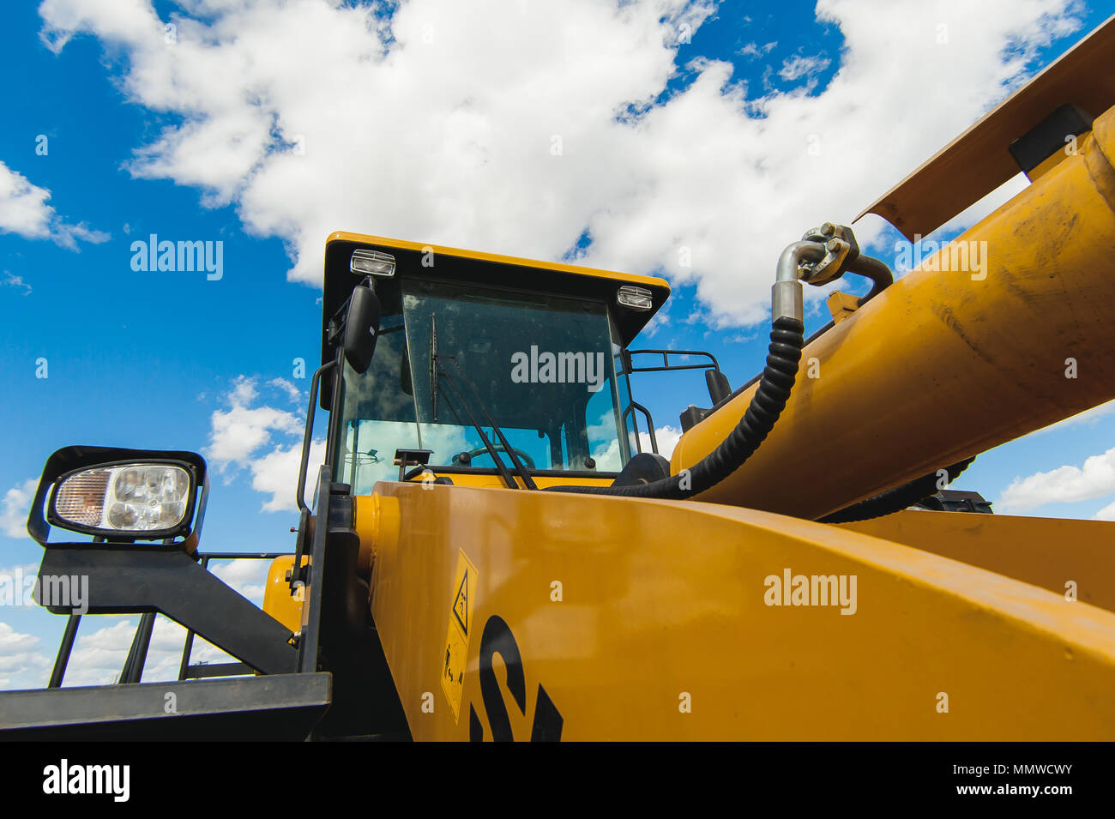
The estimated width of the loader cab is 1.26 m.
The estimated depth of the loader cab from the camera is 3.30 m.
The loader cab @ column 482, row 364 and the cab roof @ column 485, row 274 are 0.44 m apart.
